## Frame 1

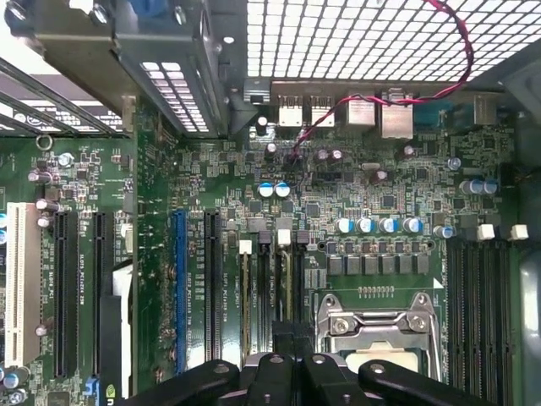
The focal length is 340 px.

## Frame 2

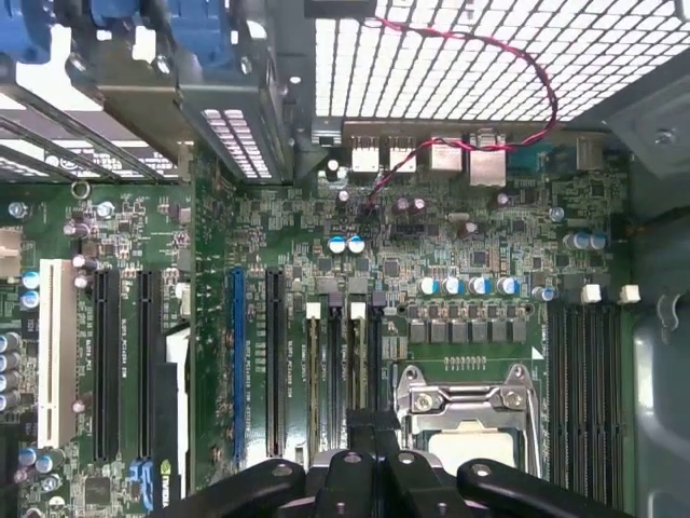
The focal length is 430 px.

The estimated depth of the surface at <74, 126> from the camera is 5.4 inches.
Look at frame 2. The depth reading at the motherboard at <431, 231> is 8.6 inches.
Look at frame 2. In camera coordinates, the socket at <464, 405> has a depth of 8.4 inches.
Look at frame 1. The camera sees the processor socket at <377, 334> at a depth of 7.5 inches.
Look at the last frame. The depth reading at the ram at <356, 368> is 8.4 inches.
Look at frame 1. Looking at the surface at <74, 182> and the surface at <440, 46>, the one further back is the surface at <74, 182>.
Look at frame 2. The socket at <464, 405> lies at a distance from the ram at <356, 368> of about 2.2 inches.
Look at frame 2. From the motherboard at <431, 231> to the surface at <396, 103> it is 3.0 inches.
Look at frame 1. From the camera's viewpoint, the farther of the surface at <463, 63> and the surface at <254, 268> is the surface at <254, 268>.
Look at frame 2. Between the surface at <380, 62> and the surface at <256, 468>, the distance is 4.7 inches.
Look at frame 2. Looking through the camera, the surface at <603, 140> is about 8.0 inches away.
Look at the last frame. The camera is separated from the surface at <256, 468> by 4.0 inches.
